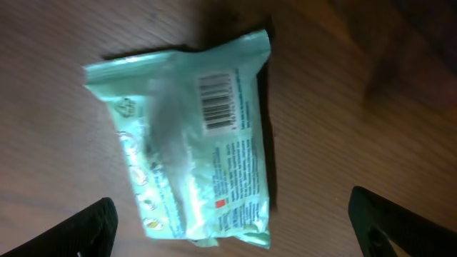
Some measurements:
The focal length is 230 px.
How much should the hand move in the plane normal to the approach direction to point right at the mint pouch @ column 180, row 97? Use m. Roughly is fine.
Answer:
left 0.02 m and up 0.04 m
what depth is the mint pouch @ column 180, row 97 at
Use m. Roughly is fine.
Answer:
0.10 m
